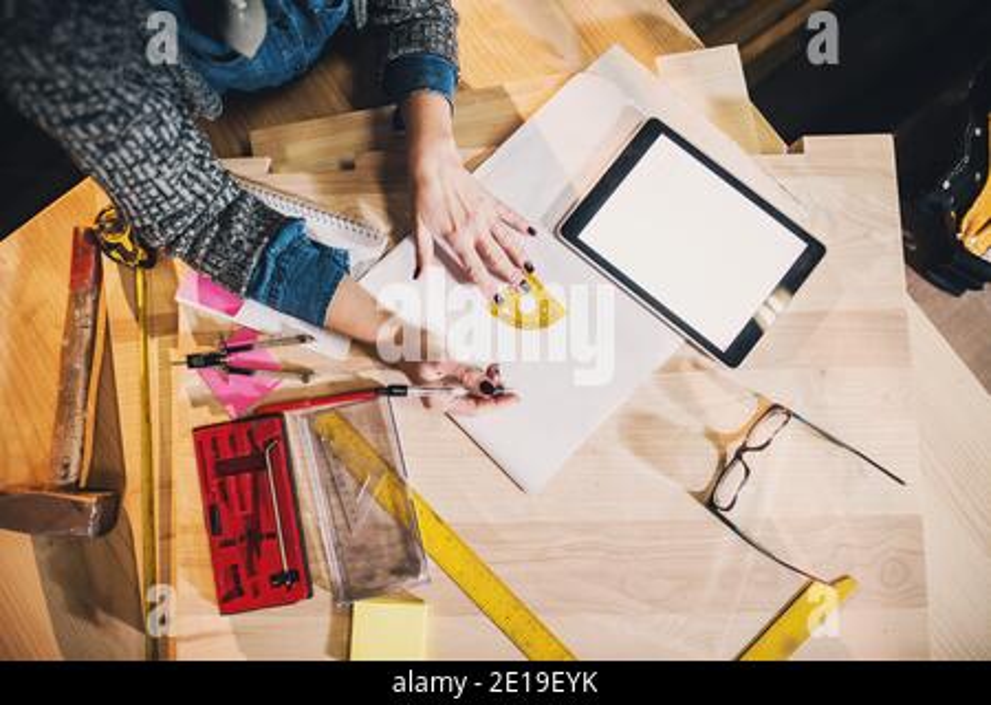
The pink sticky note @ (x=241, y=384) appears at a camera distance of 877mm.
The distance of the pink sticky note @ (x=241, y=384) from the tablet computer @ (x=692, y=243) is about 470mm.
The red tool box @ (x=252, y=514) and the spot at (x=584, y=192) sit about 458mm from each other.
